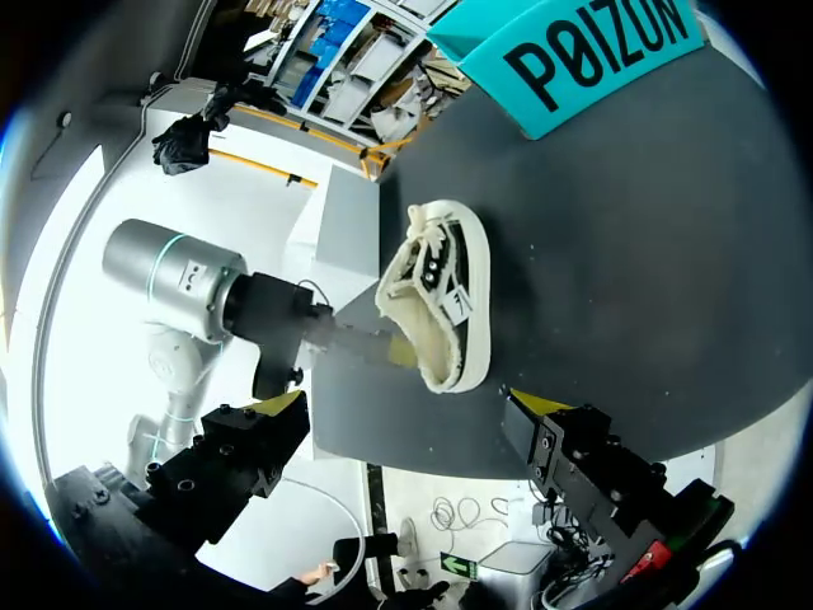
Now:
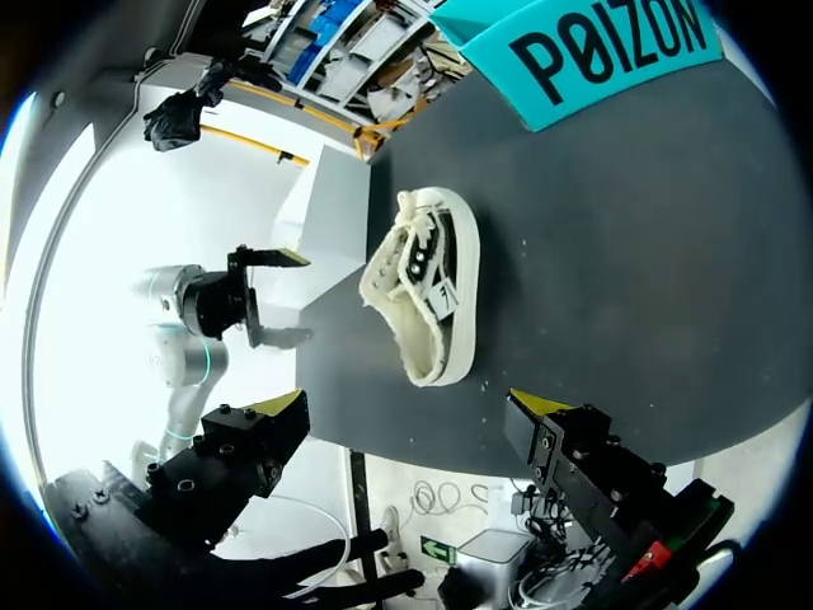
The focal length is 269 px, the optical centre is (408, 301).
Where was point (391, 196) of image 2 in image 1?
[401, 212]
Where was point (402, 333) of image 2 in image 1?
[418, 341]
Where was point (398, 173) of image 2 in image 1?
[405, 190]
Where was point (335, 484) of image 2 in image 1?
[353, 503]
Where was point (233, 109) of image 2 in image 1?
[240, 133]
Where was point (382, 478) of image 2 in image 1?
[401, 496]
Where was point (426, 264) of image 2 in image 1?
[439, 273]
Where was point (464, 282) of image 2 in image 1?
[476, 289]
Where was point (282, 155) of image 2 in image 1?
[291, 178]
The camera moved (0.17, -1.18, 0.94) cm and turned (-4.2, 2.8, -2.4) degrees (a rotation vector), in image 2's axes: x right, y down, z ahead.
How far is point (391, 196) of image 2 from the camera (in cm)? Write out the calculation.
Match in image 1: (401, 212)
Lens distortion: small
Without the rotation = (401, 212) rotated by (4.2, -2.8, 2.4) degrees = (392, 189)
Shift in y = 189 − 196 = -7 px, too small to triangulate
Depth ≈ 51.0 cm
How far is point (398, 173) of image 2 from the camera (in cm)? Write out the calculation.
Match in image 1: (405, 190)
Lens distortion: too large to triangulate
Depth ≈ 51.0 cm
